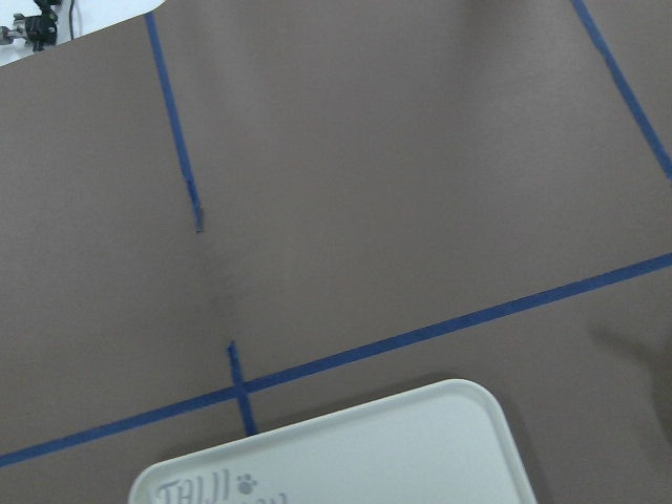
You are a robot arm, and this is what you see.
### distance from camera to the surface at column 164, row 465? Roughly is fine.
about 42 cm

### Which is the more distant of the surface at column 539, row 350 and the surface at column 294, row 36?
the surface at column 294, row 36

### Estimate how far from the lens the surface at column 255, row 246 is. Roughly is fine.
about 45 cm

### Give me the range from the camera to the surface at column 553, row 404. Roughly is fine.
about 39 cm

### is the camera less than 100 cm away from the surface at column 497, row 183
yes

